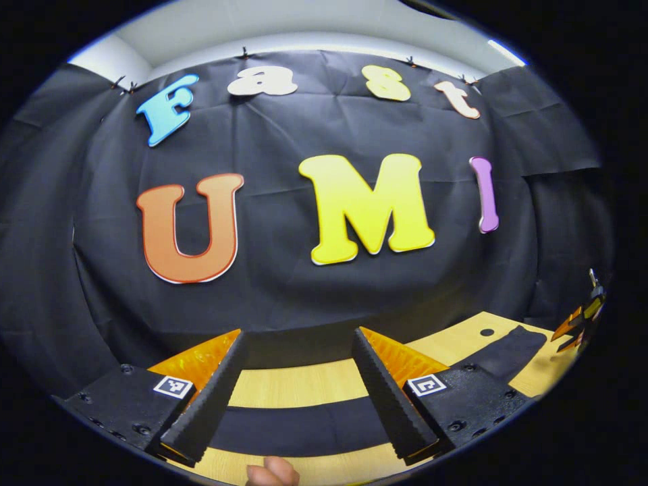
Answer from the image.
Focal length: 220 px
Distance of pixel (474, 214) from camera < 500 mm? no
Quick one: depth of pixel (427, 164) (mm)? 604
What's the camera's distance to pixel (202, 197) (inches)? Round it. 19
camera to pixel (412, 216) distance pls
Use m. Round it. 0.58
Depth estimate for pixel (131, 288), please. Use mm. 415
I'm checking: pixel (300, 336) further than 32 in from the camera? no
